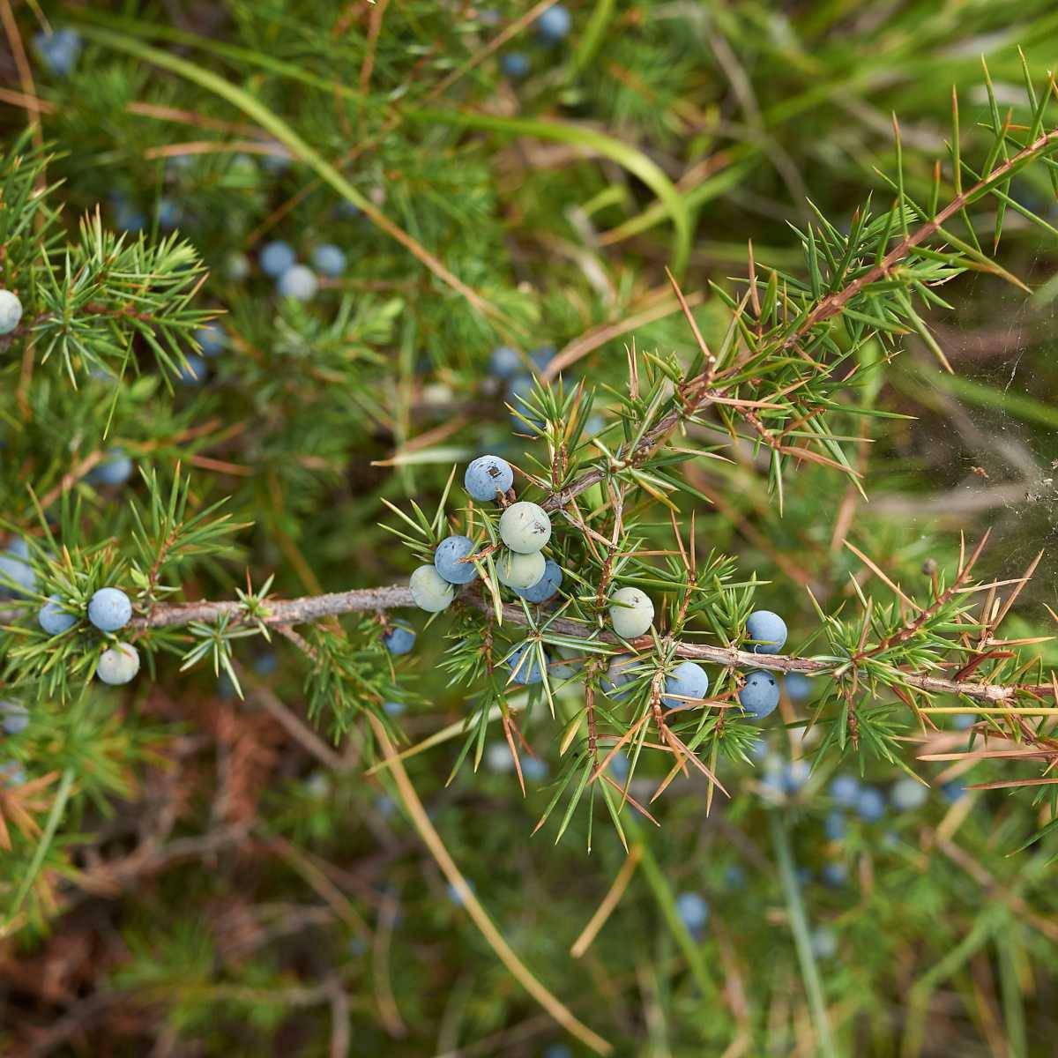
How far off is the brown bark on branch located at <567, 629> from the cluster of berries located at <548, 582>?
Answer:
0.3 inches.
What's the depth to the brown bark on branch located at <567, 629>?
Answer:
9.4 inches.
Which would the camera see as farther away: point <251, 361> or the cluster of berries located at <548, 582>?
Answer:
Point <251, 361>.
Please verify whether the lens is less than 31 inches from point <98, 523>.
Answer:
Yes.
